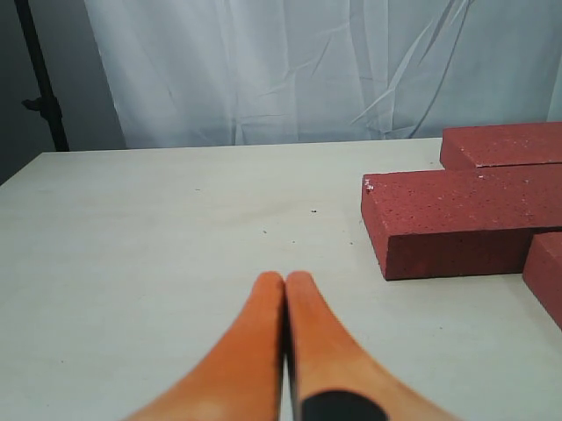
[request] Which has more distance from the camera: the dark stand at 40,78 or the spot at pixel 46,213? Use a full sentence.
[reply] In this photo, of the spot at pixel 46,213 and the dark stand at 40,78, the more distant one is the dark stand at 40,78.
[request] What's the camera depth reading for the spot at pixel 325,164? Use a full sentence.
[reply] From the lens, the spot at pixel 325,164 is about 628 millimeters away.
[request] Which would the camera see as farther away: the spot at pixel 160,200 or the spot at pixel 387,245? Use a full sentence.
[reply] Ranking the spot at pixel 160,200 and the spot at pixel 387,245 by depth, the farther comes out as the spot at pixel 160,200.
